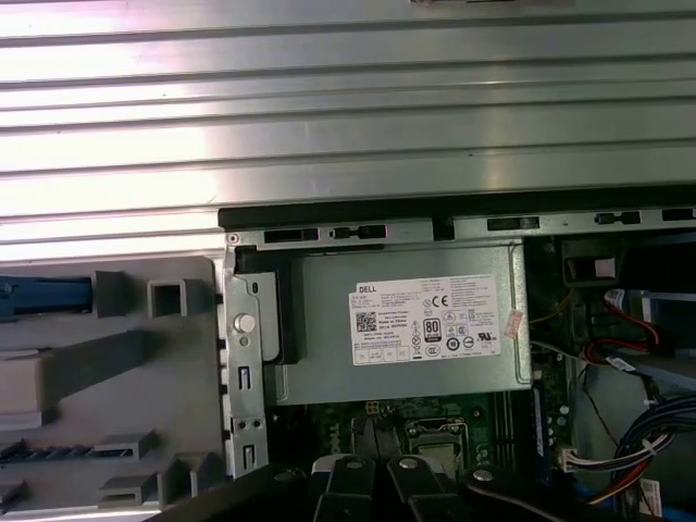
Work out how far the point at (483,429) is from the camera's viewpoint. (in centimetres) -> 36.2 cm.
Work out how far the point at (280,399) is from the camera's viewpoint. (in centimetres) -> 22.1 cm.
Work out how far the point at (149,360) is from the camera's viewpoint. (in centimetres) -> 36.8 cm.
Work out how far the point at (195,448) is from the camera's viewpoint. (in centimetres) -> 36.5 cm.
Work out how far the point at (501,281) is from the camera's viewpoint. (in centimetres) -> 22.5 cm.
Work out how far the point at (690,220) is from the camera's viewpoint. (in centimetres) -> 22.0 cm.
